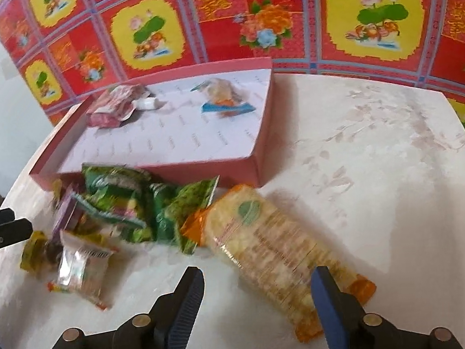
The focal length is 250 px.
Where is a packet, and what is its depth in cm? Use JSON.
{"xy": [243, 226], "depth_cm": 13.4}
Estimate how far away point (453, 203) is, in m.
0.15
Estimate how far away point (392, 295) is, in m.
0.13
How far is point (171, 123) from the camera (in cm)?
25.0
